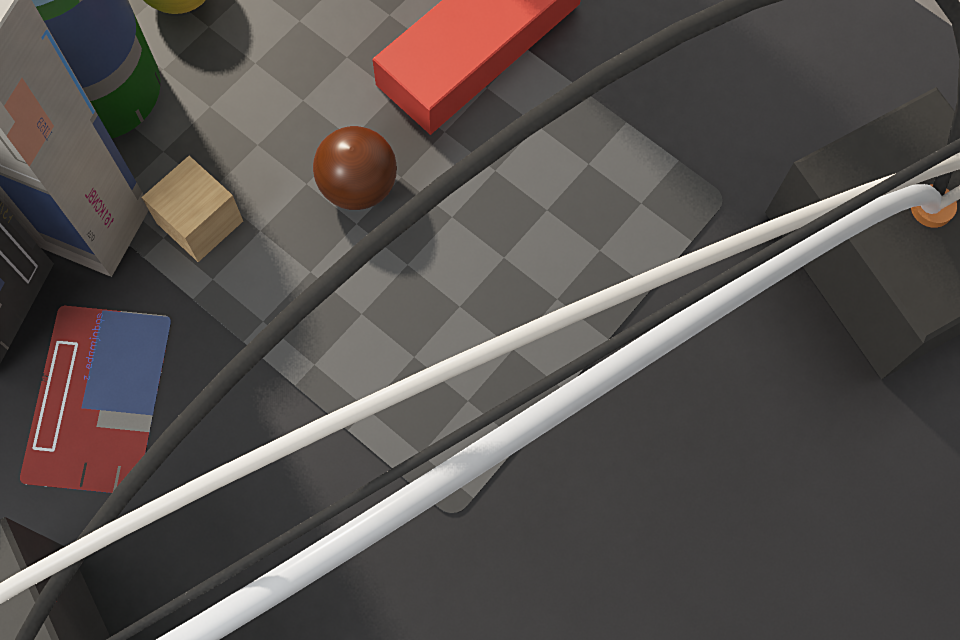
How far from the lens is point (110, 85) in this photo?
21.99 inches

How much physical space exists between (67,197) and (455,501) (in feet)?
0.70

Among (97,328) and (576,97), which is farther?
(97,328)

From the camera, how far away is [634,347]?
0.38 m

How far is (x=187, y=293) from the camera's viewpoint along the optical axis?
57.6cm

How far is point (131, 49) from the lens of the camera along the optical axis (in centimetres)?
55.7

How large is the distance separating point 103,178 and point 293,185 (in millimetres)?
98

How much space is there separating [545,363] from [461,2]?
0.19 meters

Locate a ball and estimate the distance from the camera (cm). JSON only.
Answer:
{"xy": [354, 168], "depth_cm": 55.8}

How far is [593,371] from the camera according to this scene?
370 mm

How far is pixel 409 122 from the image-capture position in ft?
2.00

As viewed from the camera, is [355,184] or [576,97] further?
[355,184]

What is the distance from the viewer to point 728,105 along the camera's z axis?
24.27 inches

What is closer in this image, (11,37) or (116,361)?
(11,37)

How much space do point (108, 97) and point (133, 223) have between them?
0.06 m

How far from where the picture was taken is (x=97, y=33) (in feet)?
1.72

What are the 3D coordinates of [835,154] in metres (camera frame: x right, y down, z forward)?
(0.159, -0.074, 0.543)

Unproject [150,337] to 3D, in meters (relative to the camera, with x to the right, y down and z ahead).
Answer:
(-0.155, 0.008, 0.570)
